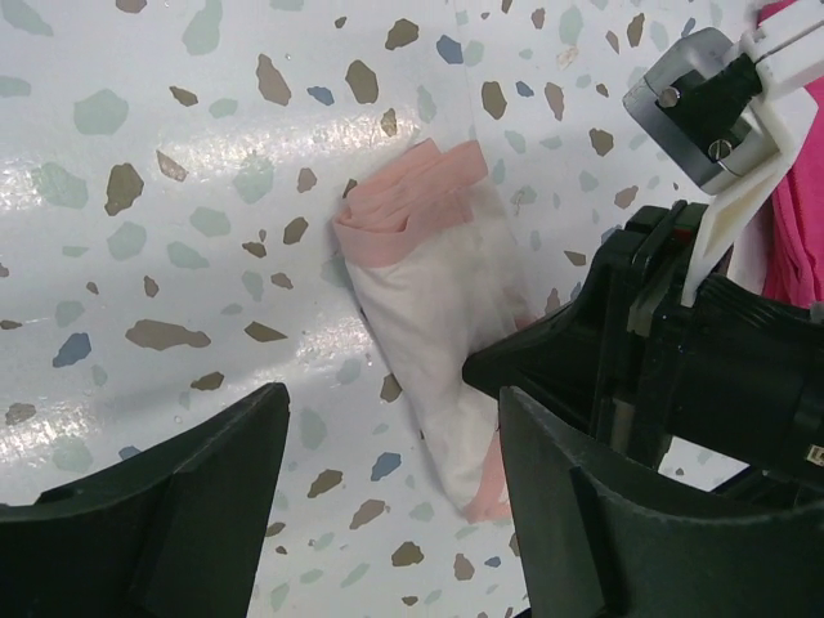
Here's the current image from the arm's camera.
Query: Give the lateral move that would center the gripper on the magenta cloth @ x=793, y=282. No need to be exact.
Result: 0.27 m to the right
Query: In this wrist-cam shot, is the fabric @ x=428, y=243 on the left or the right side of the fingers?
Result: Right
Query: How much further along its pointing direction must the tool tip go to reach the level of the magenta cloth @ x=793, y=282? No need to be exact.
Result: 0.17 m
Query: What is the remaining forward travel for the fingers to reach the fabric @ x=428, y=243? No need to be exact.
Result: 0.10 m
